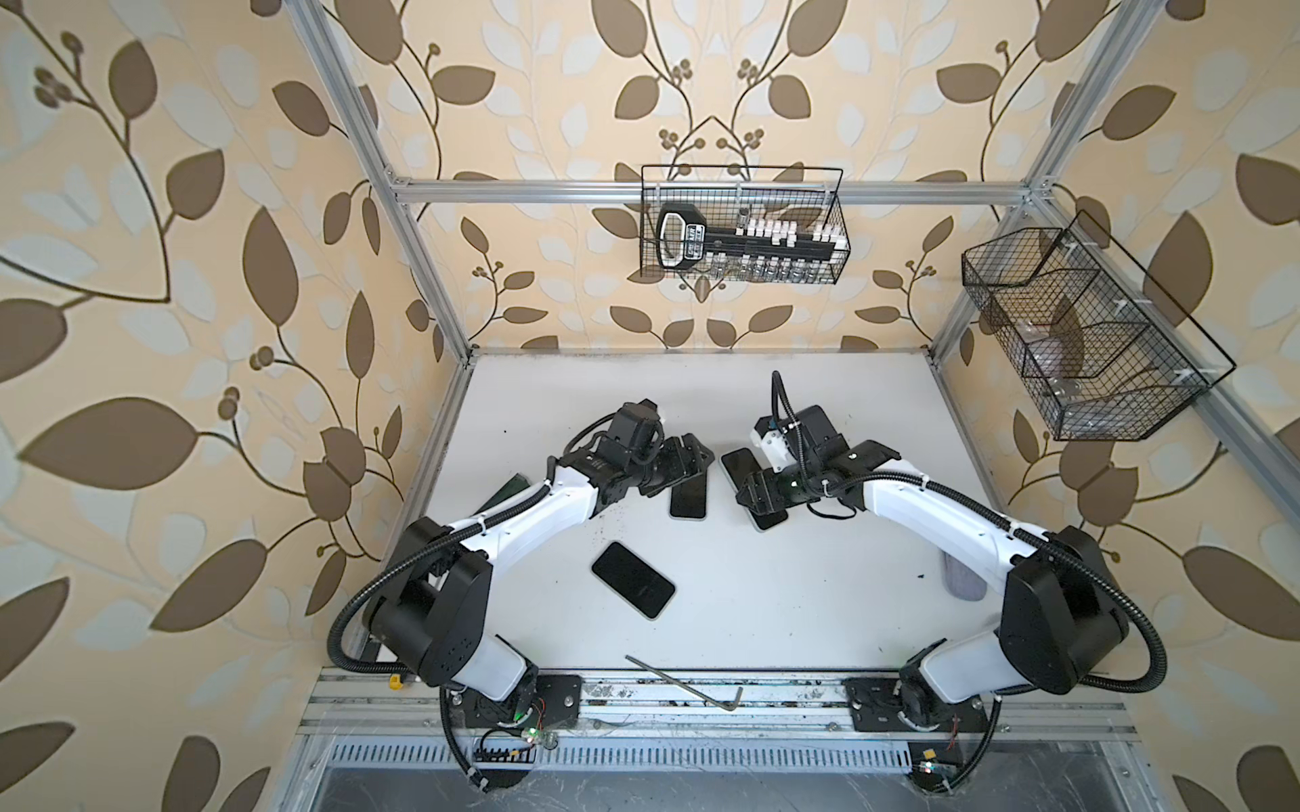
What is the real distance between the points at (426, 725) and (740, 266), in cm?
87.9
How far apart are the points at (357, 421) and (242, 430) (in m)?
0.24
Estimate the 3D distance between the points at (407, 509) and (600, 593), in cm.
45.9
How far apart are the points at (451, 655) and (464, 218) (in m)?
0.84
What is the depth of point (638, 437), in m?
0.68
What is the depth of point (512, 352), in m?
1.25
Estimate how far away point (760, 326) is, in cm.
120.7
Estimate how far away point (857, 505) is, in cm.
61.3
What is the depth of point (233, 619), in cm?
62.7
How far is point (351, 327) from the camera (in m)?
0.84
